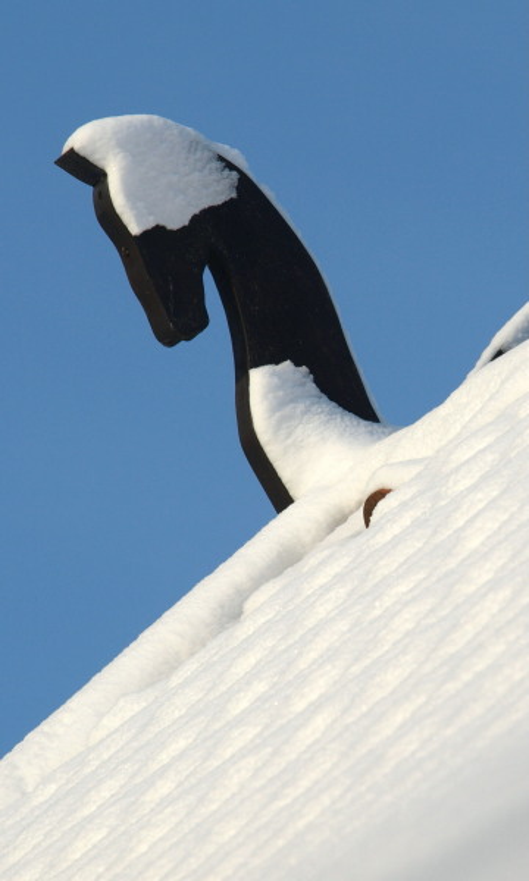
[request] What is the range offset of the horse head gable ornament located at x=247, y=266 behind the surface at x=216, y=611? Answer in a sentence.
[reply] Relative to the camera, the horse head gable ornament located at x=247, y=266 is deeper than the surface at x=216, y=611 by 0.80 metres.
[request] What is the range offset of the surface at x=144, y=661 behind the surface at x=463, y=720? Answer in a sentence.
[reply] Relative to the camera, the surface at x=144, y=661 is deeper than the surface at x=463, y=720 by 0.89 metres.
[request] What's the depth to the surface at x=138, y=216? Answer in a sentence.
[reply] The surface at x=138, y=216 sits 3.89 metres from the camera.
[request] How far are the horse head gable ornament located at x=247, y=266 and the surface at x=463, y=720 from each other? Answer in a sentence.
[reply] Going straight from the horse head gable ornament located at x=247, y=266 to the surface at x=463, y=720 covers 1.79 metres.
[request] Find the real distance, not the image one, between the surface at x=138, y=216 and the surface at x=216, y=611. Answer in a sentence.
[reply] The segment joining the surface at x=138, y=216 and the surface at x=216, y=611 has a length of 0.87 metres.
